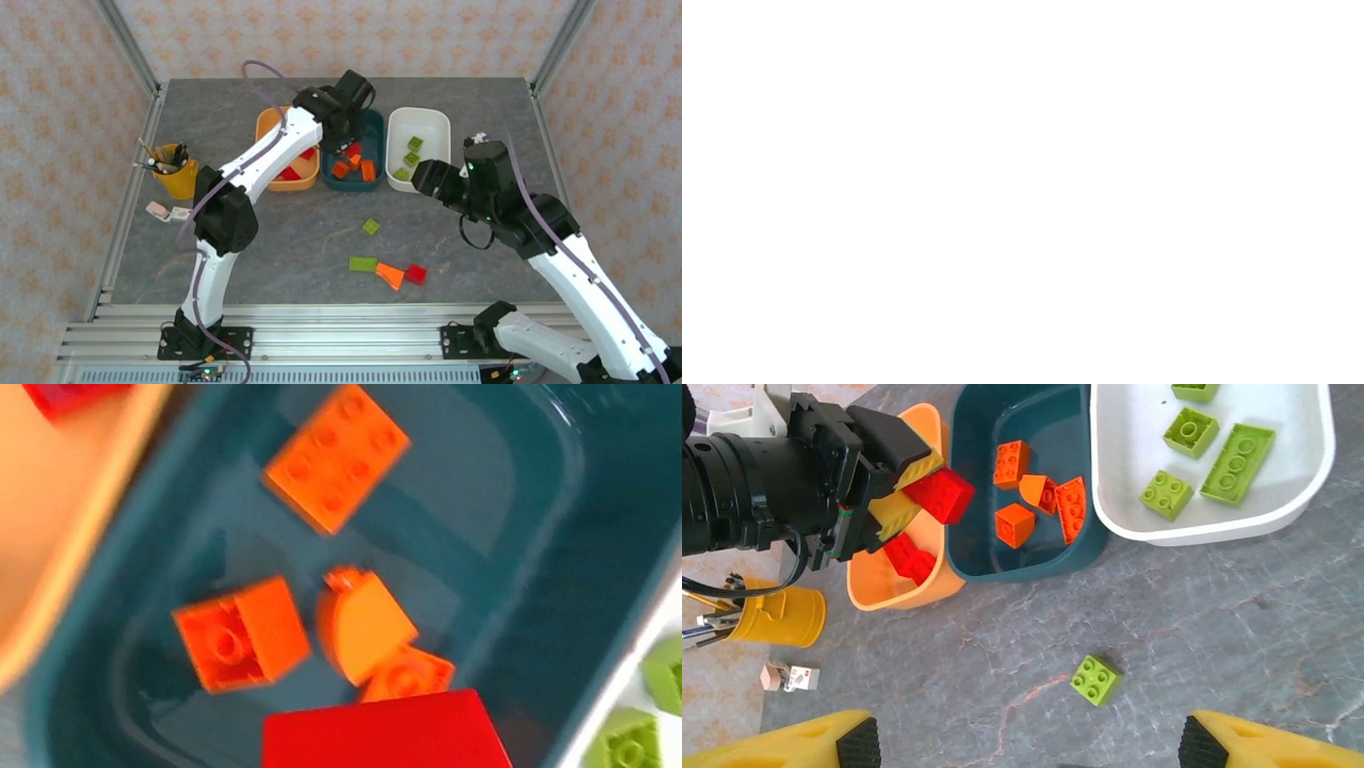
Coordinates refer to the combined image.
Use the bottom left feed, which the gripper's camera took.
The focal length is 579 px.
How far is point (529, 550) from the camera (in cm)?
26.6
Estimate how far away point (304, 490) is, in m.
0.21
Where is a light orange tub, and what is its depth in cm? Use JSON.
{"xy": [13, 582], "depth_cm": 19.7}
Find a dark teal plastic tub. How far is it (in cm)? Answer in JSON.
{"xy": [630, 509], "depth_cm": 24.1}
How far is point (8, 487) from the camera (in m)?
0.19
